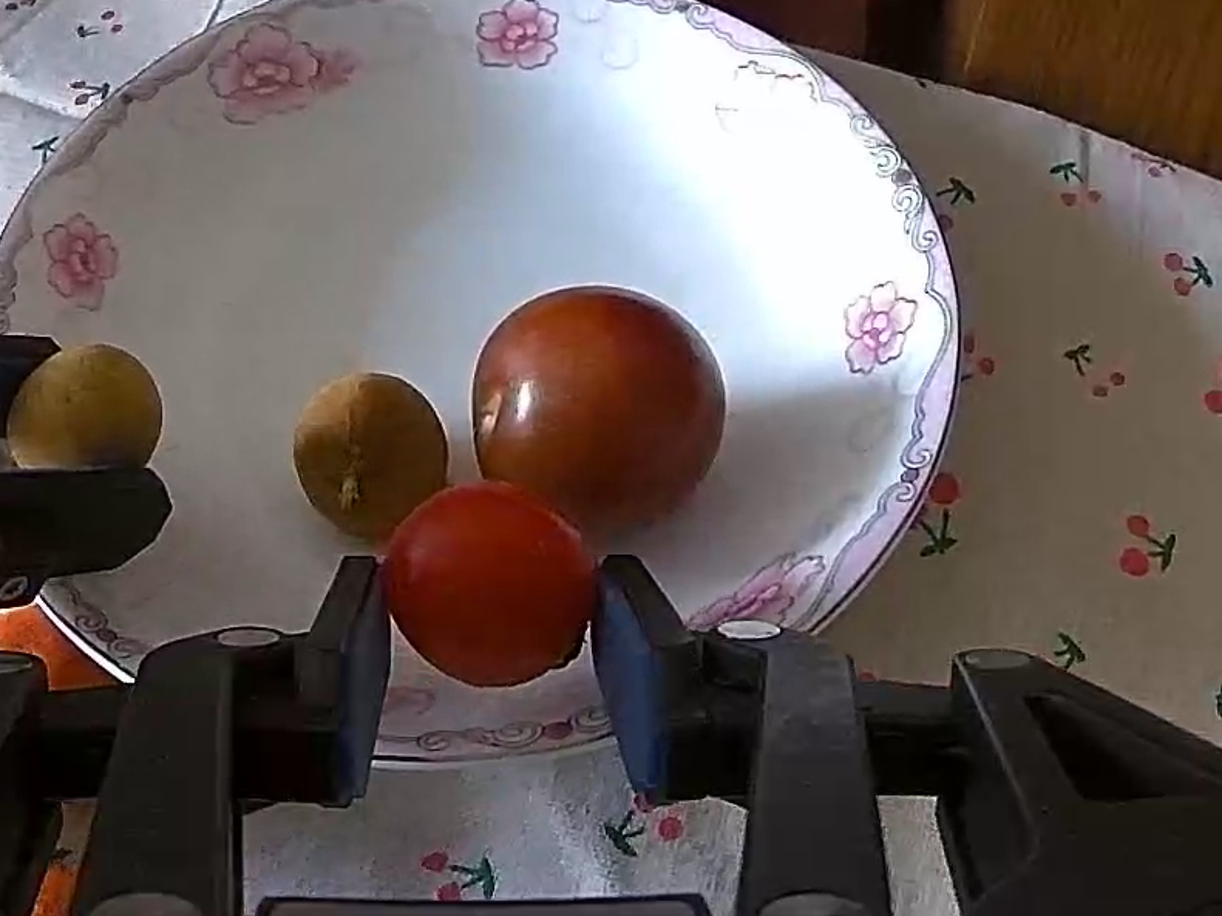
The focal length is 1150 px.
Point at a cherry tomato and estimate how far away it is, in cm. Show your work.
Position in the image: (488, 584)
Endpoints: (415, 510), (569, 664)
Size in the image = sqrt((569 - 415)^2 + (664 - 510)^2) = 218 px
Real size: about 2.8 cm
Depth = focal length * real size / size in the image = 1150 * 2.8 / 218 = 14.8 cm
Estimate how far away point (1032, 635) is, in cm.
18.2
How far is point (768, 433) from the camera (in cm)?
20.2
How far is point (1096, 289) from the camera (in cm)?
22.1
